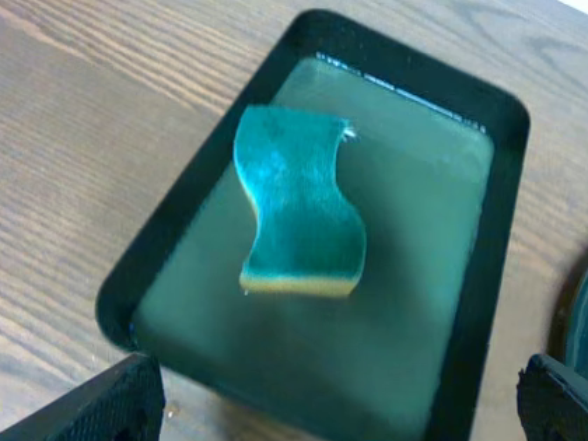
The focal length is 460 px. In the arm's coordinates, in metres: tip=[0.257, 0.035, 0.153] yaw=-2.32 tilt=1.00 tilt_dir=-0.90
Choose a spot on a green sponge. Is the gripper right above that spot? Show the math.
Green sponge: pixel (308, 248)
Spot straight below the gripper: (264, 436)
Offset right in the picture ~ 0.012 m
Offset up in the picture ~ 0.092 m
Picture right, in the arm's axes = (cos(yaw), sin(yaw)) = (cos(-2.32), sin(-2.32)) = (-0.681, -0.732)
Picture up, in the arm's axes = (-sin(yaw), cos(yaw)) = (0.732, -0.681)
Move = offset right * picture right + offset up * picture up = 0.012 * (-0.681, -0.732) + 0.092 * (0.732, -0.681) = (0.059, -0.071) m
Target = tip + move = (0.257, 0.035) + (0.059, -0.071) = (0.316, -0.036) m
Length of the move = sqrt(0.059**2 + (-0.071)**2) = 0.092 m
Lined up (within 0.02 m)? 0.092 >= 0.02, so no
